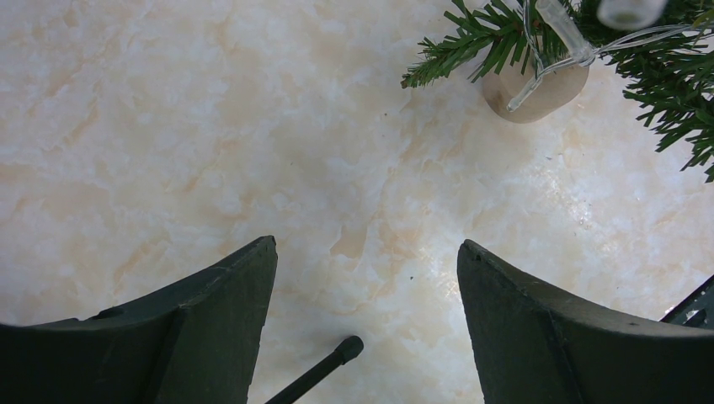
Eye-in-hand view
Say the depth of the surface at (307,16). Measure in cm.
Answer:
Around 36.0 cm.
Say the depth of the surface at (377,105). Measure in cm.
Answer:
Around 35.3 cm.
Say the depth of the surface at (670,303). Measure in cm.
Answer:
Around 33.0 cm.
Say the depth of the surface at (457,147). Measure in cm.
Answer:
Around 34.7 cm.
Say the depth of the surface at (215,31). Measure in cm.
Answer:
Around 36.6 cm.
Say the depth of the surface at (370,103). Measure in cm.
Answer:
Around 35.4 cm.
